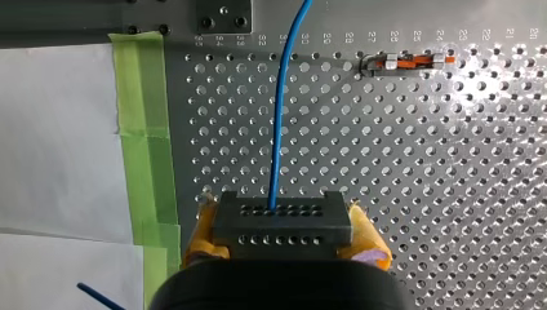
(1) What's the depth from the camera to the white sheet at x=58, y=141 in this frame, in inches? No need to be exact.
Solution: 16in
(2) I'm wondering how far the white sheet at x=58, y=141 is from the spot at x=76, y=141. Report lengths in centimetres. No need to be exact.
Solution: 2cm
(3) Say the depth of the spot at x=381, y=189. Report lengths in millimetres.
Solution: 385mm
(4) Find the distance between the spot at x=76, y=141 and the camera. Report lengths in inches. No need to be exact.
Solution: 16in
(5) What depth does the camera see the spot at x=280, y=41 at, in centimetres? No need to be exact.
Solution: 36cm
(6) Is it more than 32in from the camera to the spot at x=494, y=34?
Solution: no
